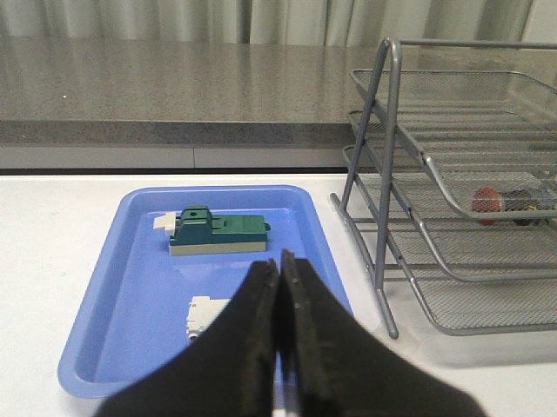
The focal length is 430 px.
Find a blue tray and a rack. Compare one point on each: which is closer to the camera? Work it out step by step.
Blue tray: pixel (128, 330), depth ≈ 42.4 cm
Rack: pixel (459, 143), depth ≈ 50.1 cm
Compare the depths: 42.4 < 50.1
Answer: blue tray
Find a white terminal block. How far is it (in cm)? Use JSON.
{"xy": [205, 308], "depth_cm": 40.5}
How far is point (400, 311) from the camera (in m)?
0.472
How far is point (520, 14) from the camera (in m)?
1.251
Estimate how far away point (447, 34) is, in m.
1.300
